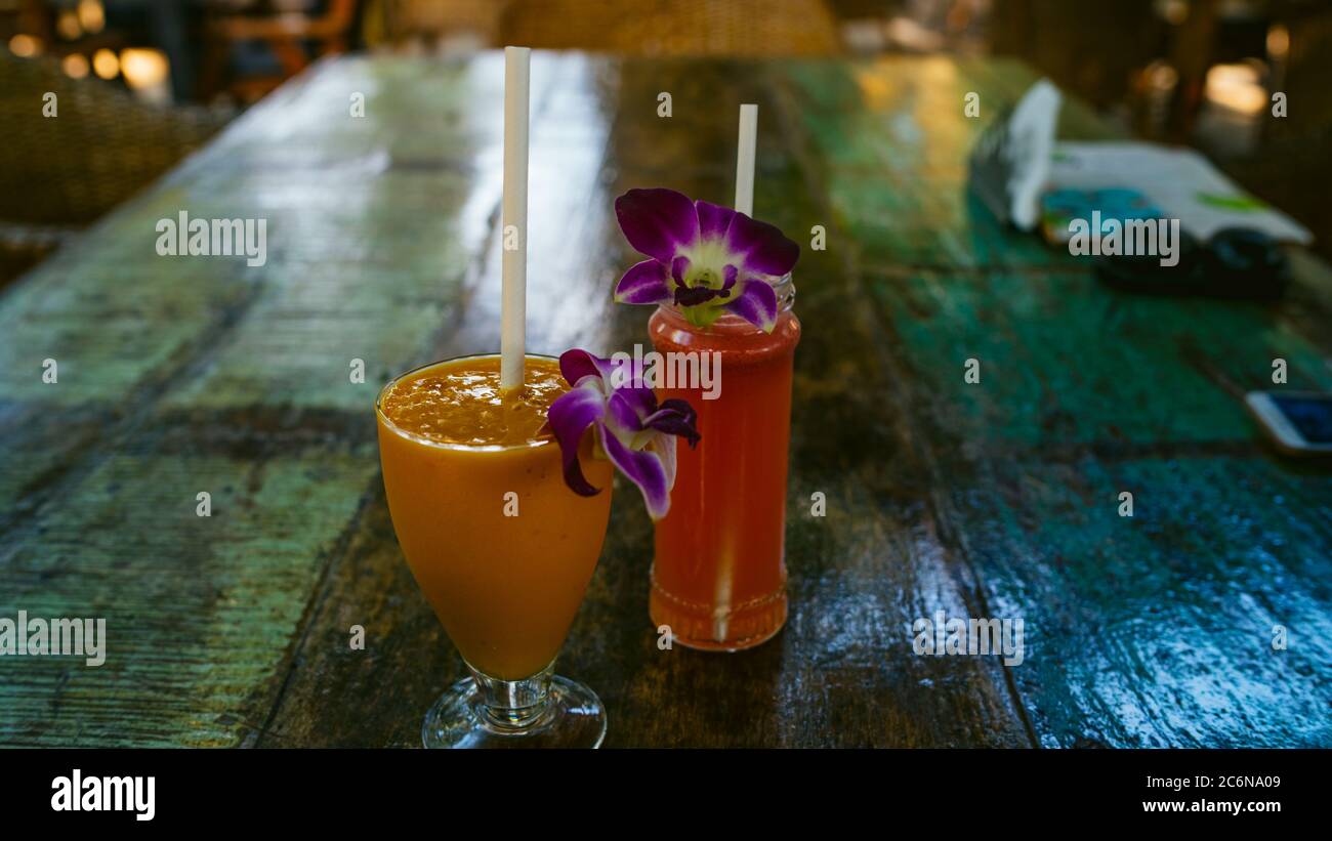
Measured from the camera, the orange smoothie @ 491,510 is 612 millimeters away.
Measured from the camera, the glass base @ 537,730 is 654 millimeters away.
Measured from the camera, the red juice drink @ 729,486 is 689 millimeters away.
